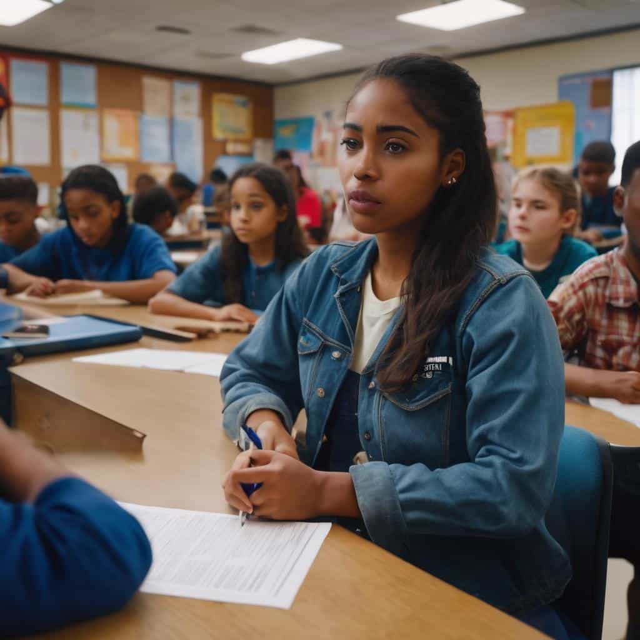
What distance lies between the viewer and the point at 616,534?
1.39 m

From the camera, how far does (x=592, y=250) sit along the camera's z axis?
2584 mm

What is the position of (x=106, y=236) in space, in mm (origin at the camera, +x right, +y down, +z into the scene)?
(-890, -348, 2871)

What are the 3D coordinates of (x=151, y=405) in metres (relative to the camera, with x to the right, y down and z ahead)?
(-0.33, 0.17, 1.37)

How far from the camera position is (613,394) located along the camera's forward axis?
1.49 m

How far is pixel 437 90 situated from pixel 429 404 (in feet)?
1.43

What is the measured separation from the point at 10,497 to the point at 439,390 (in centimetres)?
54

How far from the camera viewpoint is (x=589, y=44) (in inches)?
239

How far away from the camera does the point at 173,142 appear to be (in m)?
8.18

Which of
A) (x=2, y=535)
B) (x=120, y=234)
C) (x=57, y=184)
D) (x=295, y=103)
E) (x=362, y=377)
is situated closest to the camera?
(x=2, y=535)

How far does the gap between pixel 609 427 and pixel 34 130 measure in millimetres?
7056

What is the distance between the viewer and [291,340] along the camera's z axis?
3.89ft

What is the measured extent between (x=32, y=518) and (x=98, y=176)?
244cm

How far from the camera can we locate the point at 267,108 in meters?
9.11

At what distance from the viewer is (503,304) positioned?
888 millimetres

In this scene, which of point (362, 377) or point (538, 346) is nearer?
point (538, 346)

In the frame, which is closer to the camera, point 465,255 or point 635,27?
point 465,255

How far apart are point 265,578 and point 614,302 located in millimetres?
1207

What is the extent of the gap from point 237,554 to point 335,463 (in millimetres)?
344

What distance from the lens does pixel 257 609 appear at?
2.19ft

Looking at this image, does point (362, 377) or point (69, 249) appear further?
point (69, 249)

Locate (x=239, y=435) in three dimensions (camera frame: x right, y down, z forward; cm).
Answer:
(-13, 19, 111)

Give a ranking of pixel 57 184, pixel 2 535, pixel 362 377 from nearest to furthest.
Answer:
pixel 2 535 → pixel 362 377 → pixel 57 184
